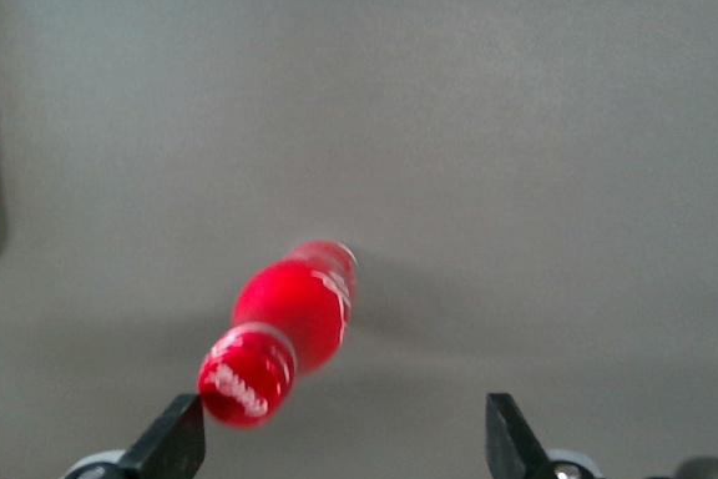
Query: how far ahead along the gripper direction is the bottle
Options: 1.4 centimetres | 0.8 centimetres | 4.3 centimetres | 2.4 centimetres
Result: 2.4 centimetres
Query: Please check if the fingers are aligned to the bottle within 1.2 centimetres.
Options: No | Yes
Result: No
